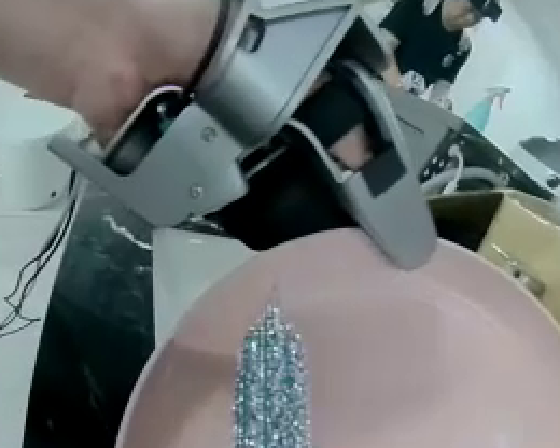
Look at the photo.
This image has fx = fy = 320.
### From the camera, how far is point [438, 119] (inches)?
27.6 in

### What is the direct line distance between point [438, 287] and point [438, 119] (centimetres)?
64.6 cm

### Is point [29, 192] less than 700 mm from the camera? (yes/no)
No

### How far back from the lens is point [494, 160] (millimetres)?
732 mm

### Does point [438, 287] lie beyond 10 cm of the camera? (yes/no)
Yes

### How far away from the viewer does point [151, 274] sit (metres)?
0.311 m

